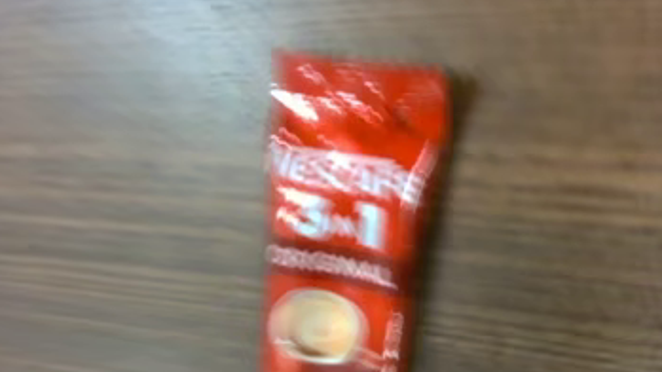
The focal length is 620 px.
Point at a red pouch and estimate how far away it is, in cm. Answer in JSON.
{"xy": [361, 112], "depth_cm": 11.5}
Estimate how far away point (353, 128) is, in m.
0.12
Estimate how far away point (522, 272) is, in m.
0.12
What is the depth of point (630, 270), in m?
0.11
